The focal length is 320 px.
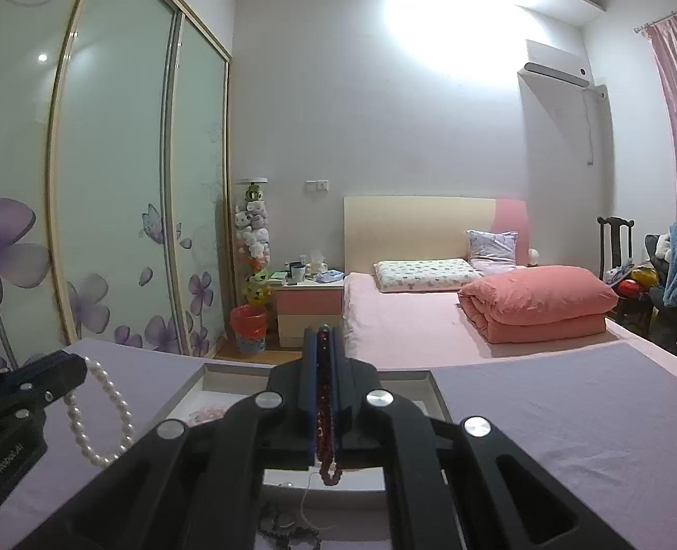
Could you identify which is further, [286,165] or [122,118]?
[286,165]

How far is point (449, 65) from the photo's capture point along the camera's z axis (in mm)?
2007

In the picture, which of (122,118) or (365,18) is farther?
(365,18)

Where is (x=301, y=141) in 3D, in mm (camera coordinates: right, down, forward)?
(-269, -984, 2179)

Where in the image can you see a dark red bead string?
[324, 409]

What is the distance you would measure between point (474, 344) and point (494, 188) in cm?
153.9

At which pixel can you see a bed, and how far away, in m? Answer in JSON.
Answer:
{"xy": [427, 326], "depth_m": 1.374}

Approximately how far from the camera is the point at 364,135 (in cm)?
215.7

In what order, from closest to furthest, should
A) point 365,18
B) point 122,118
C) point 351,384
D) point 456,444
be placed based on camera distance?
1. point 456,444
2. point 351,384
3. point 122,118
4. point 365,18

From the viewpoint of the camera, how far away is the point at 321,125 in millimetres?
2152

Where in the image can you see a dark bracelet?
(290, 537)

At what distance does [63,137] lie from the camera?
0.674 metres

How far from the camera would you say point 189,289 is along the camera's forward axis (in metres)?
1.687

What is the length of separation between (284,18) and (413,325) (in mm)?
2531

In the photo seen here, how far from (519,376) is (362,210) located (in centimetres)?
190.0

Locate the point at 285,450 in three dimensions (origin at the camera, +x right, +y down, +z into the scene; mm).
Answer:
(-12, 42, 67)

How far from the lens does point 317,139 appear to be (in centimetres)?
217.5

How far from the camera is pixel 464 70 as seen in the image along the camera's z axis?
6.592 ft

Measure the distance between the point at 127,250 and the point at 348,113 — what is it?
1.777 meters

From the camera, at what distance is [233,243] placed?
7.409ft
